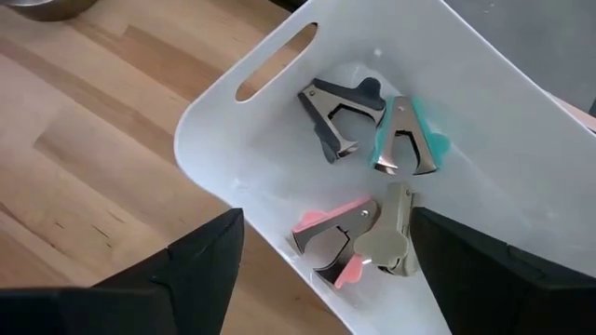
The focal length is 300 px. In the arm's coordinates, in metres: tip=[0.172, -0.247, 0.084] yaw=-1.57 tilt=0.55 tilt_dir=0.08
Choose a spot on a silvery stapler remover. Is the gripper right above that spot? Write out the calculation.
Silvery stapler remover: pixel (326, 97)
Spot straight below the gripper: (327, 220)
Gap right in the picture ≈ 0.000 m
Gap up in the picture ≈ 0.078 m
Picture right, in the arm's axes = (cos(yaw), sin(yaw)) = (cos(-1.57), sin(-1.57)) = (0.001, -1.000)
Picture up, in the arm's axes = (-sin(yaw), cos(yaw)) = (1.000, 0.001)
Move = gap right × picture right + gap up × picture up = 0.000 × (0.001, -1.000) + 0.078 × (1.000, 0.001) = (0.078, 0.000) m
New position = tip + move = (0.172, -0.247) + (0.078, 0.000) = (0.250, -0.247) m
Distance to move = √(0.078² + 0.000²) = 0.078 m
Lined up (within 0.02 m)? 0.078 ≥ 0.02, so no
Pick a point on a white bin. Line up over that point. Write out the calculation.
White bin: pixel (509, 186)
Spot straight below the gripper: (327, 220)
Gap right in the picture ≈ 0.115 m
Gap up in the picture ≈ 0.021 m
Picture right, in the arm's axes = (cos(yaw), sin(yaw)) = (cos(-1.57), sin(-1.57)) = (0.001, -1.000)
Picture up, in the arm's axes = (-sin(yaw), cos(yaw)) = (1.000, 0.001)
Move = gap right × picture right + gap up × picture up = 0.115 × (0.001, -1.000) + 0.021 × (1.000, 0.001) = (0.021, -0.115) m
New position = tip + move = (0.172, -0.247) + (0.021, -0.115) = (0.193, -0.362) m
Distance to move = √(0.021² + (-0.115)²) = 0.117 m
Lined up before the move (within 0.02 m)? 0.117 ≥ 0.02, so no
